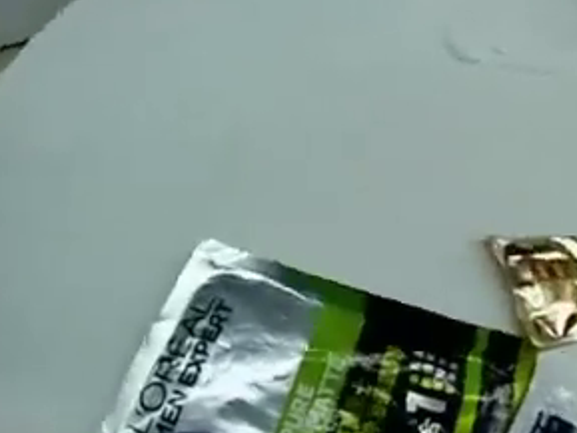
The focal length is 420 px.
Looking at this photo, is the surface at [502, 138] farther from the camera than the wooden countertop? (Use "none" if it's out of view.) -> none
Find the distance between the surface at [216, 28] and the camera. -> 0.360 m
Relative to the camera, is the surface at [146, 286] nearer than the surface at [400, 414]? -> nope
